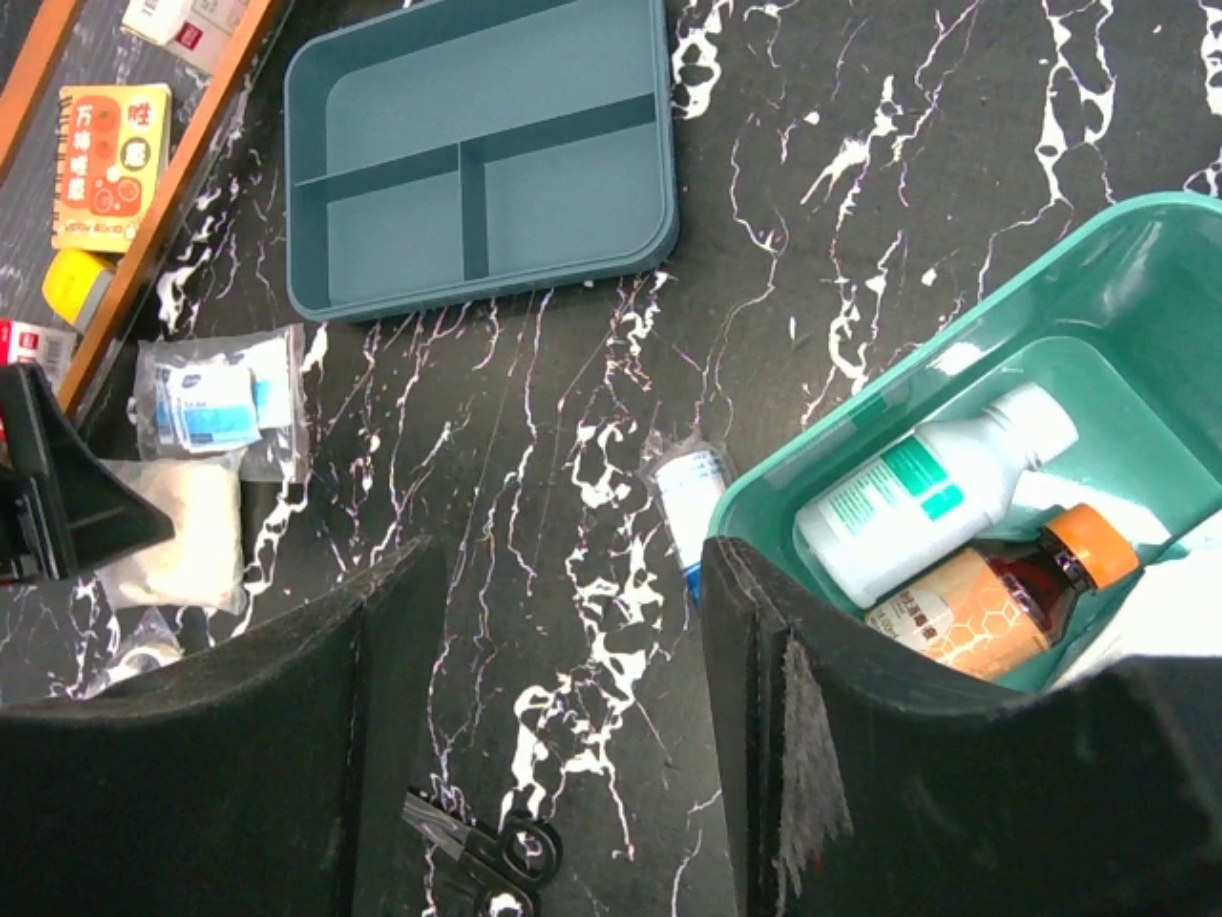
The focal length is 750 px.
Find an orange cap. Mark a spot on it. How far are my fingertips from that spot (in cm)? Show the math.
Where the fingertips would meet: at (571, 550), depth ≈ 14.9 cm
Orange cap: at (1100, 549), depth ≈ 25.2 cm
Forward = object depth - fingertip depth = 25.2 - 14.9 = 10.3 cm
Right of the fingertips ≈ 17.4 cm
Down from the fingertips ≈ 1.2 cm
Total distance = √(forward² + right² + down²) = √(10.3² + 17.4² + 1.2²) = 20.3 cm
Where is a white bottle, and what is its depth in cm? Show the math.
Pixel: (909, 507)
Edges: (825, 568), (1057, 403)
Apparent span = √((1057 - 825)² + (568 - 403)²) = 285 px
Real span ≈ 9.9 cm
Depth = focal length · real span / apparent span = 750 · 9.9 / 285 = 26.1 cm
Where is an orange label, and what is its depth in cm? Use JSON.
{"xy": [957, 616], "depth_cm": 26.1}
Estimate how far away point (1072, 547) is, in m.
0.256
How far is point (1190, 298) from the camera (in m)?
0.212
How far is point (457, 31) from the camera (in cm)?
39.5
